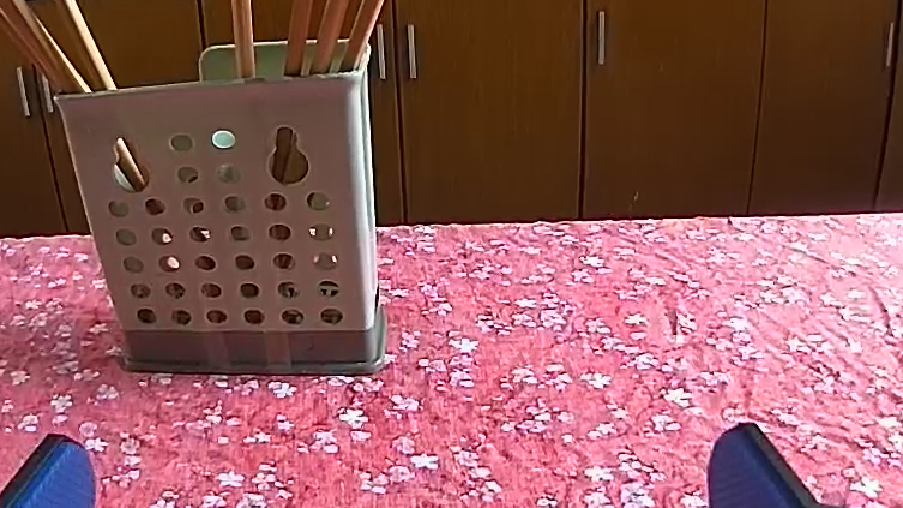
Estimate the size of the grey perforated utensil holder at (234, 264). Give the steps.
Physical span ≈ 15.5 cm
Opposite edges: (210, 48), (230, 372)
Apparent span = √((230 - 210)² + (372 - 48)²) = 325 px
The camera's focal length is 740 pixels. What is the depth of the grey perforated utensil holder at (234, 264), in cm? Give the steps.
Depth = focal length × physical span / apparent span = 740 × 15.5 / 325 = 35.3 cm
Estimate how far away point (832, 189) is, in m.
1.584
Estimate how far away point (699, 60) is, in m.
1.450
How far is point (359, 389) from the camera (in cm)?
33.2
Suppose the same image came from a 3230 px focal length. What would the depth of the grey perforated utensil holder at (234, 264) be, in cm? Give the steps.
Depth = focal length × physical span / apparent span = 3230 × 15.5 / 325 = 154.0 cm
